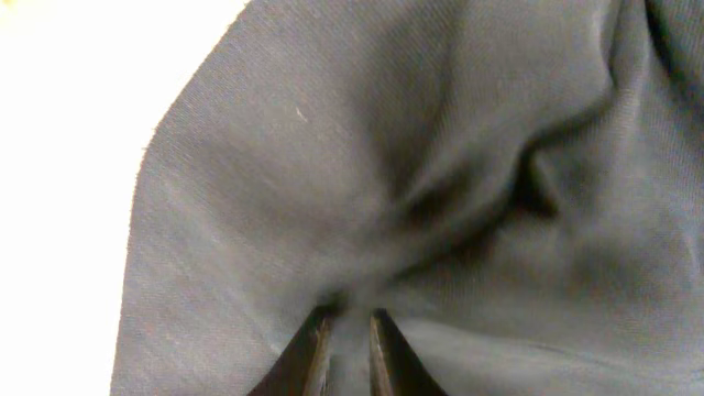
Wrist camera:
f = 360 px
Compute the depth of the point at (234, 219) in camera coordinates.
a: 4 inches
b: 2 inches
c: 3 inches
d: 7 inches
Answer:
a: 4 inches
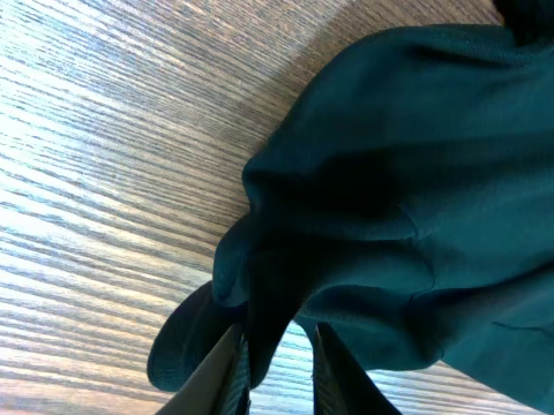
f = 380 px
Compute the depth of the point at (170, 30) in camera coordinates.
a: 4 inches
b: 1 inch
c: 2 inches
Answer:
a: 4 inches
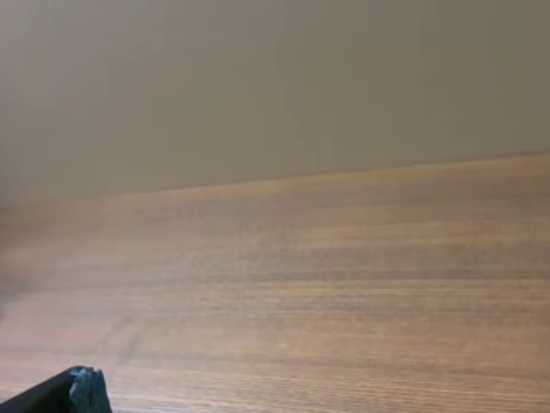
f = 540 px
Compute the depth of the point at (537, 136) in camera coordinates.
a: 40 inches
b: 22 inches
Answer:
b: 22 inches
